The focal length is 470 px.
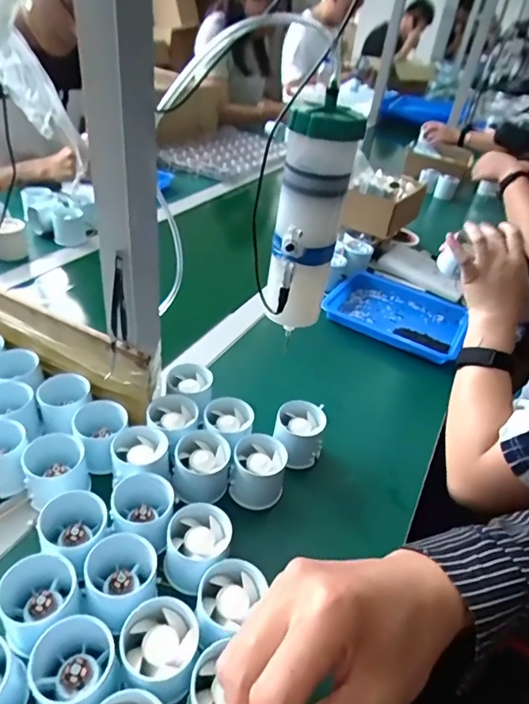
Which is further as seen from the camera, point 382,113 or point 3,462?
point 382,113

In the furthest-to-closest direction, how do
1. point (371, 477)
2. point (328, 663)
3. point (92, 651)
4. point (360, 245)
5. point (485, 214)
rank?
1. point (485, 214)
2. point (360, 245)
3. point (371, 477)
4. point (92, 651)
5. point (328, 663)

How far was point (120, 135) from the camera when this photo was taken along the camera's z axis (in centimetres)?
35.8

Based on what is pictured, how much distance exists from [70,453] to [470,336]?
1.542 feet

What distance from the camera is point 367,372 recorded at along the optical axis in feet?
2.334

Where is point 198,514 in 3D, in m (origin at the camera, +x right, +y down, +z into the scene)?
(-0.056, 0.139, 0.405)

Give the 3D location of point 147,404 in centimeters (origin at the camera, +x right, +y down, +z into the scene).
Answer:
(-12.1, 5.5, 49.4)

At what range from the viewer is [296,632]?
8.39 inches

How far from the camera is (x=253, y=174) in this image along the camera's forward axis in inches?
55.51

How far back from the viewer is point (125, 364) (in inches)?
18.78

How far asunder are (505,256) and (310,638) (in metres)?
0.520

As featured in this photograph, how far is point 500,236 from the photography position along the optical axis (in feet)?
1.936

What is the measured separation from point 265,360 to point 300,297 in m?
0.309

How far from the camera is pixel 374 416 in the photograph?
725 millimetres

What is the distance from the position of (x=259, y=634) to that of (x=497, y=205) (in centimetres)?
156.0

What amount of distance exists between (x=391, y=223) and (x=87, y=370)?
2.201 feet

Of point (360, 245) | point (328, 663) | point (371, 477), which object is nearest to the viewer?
point (328, 663)

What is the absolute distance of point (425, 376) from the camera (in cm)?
70.0

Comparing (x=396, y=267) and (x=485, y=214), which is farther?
(x=485, y=214)

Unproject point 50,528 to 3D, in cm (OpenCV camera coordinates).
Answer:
(-18.4, 15.1, 40.8)

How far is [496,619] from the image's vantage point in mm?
256

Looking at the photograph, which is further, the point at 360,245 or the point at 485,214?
the point at 485,214

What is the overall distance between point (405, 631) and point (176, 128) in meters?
1.681
